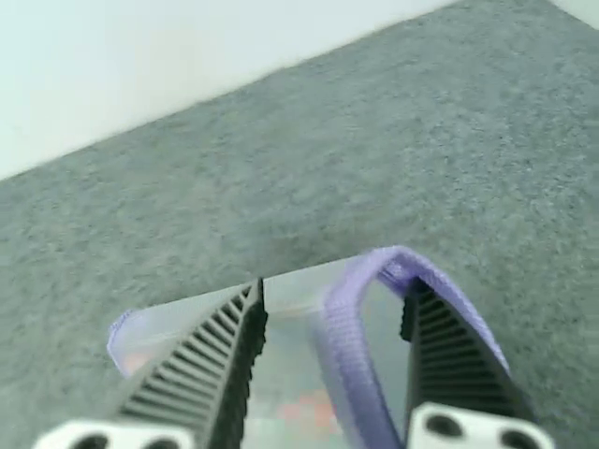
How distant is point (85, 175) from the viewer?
0.378 metres

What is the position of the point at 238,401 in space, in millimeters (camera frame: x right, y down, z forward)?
(-13, 39, 94)

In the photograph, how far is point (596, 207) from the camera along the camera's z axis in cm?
37.0

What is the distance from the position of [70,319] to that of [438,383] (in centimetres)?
29.8

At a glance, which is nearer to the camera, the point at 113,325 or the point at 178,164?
the point at 113,325

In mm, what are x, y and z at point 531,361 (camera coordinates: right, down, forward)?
(165, 97, 301)

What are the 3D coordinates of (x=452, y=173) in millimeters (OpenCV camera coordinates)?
(141, -46, 386)

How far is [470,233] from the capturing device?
0.354 m

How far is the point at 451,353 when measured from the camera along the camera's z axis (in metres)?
0.095

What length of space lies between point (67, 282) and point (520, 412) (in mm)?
329

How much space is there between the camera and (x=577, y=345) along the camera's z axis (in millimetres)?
307

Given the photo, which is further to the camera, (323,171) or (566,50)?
(566,50)

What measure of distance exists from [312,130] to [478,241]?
0.183 meters

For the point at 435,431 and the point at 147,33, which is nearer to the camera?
the point at 435,431

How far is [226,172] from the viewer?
1.255 feet

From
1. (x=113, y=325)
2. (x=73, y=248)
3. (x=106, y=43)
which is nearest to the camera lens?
(x=113, y=325)

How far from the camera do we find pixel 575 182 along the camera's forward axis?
1.257 ft

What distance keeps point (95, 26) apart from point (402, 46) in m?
0.316

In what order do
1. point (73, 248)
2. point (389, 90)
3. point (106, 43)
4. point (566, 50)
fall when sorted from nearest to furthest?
point (73, 248), point (106, 43), point (389, 90), point (566, 50)

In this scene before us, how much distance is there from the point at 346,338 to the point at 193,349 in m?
0.038

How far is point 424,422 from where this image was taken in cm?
7.3

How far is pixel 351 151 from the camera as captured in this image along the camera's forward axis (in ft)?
1.307

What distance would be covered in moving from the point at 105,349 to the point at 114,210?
0.386 feet
